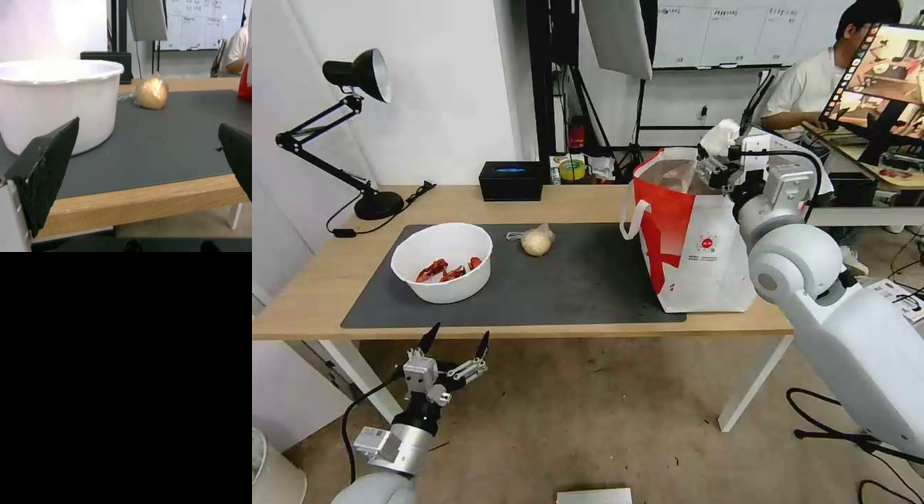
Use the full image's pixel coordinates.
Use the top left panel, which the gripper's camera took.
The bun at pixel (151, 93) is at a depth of 16.3 in.
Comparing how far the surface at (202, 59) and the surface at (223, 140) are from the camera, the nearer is the surface at (223, 140).
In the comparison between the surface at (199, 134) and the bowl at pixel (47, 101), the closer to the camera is the bowl at pixel (47, 101).
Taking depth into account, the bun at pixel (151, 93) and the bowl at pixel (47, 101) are 10.1 in apart.
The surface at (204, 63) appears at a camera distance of 117.8 in.
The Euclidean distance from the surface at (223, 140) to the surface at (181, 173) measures 5.0 in.
